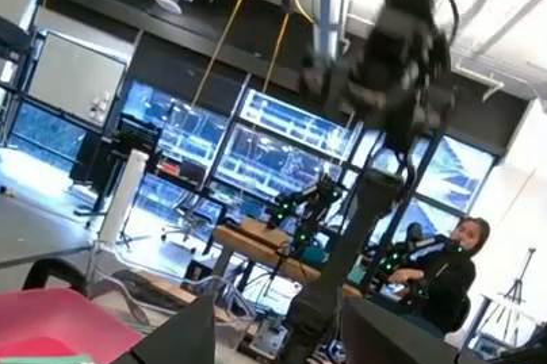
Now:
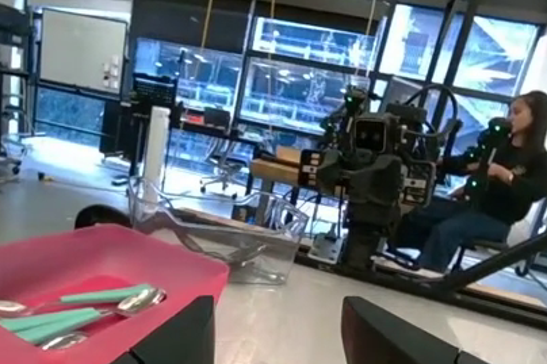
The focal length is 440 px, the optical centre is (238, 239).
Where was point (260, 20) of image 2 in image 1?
[252, 92]
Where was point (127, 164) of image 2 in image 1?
[94, 196]
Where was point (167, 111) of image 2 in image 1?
[145, 156]
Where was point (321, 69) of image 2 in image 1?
[299, 148]
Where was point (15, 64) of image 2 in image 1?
[5, 77]
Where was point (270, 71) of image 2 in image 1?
[252, 136]
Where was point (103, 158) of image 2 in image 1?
[71, 185]
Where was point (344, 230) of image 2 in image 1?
[288, 326]
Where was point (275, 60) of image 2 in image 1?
[258, 131]
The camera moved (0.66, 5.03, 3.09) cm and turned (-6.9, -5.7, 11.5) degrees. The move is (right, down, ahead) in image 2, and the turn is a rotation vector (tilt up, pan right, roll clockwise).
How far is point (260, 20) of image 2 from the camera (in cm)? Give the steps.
Same point in image 1: (252, 92)
Lens distortion: small
Without the rotation = (252, 92) rotated by (6.9, 5.7, -11.5) degrees = (261, 25)
Shift in y = 25 - 20 = 5 px, too small to triangulate
Depth by eye ~ 420.8 cm
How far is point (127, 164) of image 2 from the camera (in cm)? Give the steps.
Same point in image 1: (94, 196)
Lens distortion: small
Without the rotation = (94, 196) rotated by (6.9, 5.7, -11.5) degrees = (128, 169)
Shift in y = 169 - 164 = 5 px, too small to triangulate
Depth by eye ~ 419.9 cm
